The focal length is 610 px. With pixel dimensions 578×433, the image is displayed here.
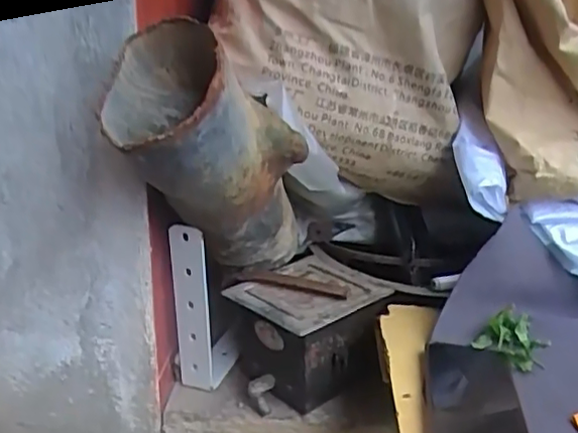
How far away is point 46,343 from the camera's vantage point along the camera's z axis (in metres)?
0.618

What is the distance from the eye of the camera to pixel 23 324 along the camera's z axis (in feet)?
2.005

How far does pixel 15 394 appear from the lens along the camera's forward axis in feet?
2.106

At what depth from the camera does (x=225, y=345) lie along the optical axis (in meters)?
0.745

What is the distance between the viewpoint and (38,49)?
0.529 meters

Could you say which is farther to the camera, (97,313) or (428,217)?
(428,217)

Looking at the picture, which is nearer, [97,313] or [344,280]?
[97,313]

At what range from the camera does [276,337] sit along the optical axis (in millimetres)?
647

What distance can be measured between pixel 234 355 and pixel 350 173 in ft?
0.837

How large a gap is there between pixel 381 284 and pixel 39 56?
418 millimetres

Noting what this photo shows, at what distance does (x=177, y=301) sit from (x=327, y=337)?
16.3cm

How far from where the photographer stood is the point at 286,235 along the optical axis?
690 mm

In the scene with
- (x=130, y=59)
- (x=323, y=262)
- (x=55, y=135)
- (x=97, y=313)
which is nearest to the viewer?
(x=130, y=59)

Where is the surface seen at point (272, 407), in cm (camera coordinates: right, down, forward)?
(-1.7, 20.5, 65.6)

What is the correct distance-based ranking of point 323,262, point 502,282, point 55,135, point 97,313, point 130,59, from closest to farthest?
point 130,59 → point 55,135 → point 97,313 → point 502,282 → point 323,262

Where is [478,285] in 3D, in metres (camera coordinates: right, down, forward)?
(0.201, 0.073, 0.649)

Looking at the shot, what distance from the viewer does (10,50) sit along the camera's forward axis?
52.6 cm

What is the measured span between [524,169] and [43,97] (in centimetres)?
47.4

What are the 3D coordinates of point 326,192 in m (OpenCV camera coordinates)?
(0.042, -0.027, 0.695)

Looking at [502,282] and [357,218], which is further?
[357,218]

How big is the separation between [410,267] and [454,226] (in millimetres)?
115

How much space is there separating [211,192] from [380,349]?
237 millimetres

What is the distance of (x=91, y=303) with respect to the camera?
1.961 ft
